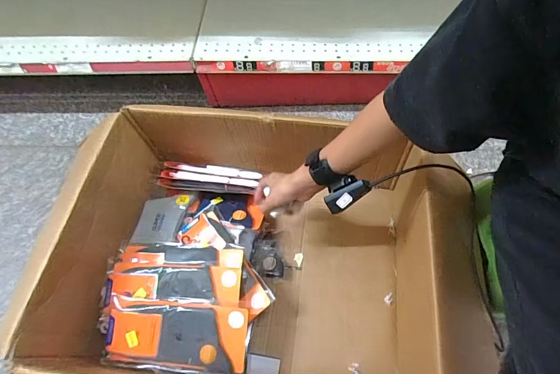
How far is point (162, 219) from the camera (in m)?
0.67
